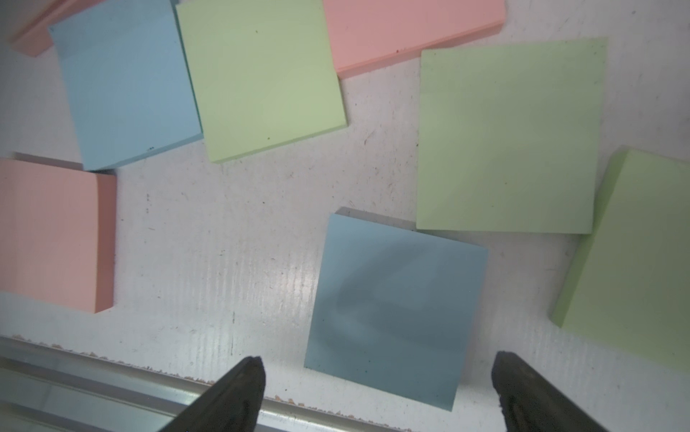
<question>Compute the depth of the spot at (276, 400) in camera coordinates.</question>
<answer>~13.8 centimeters</answer>
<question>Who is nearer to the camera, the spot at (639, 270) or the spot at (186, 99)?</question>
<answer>The spot at (639, 270)</answer>
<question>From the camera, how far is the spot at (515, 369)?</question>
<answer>~7.8 centimeters</answer>
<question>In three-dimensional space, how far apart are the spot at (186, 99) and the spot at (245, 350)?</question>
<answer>~13.4 centimeters</answer>
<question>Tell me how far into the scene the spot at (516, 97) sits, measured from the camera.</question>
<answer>~10.9 centimeters</answer>
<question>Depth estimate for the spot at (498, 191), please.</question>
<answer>~11.3 centimeters</answer>
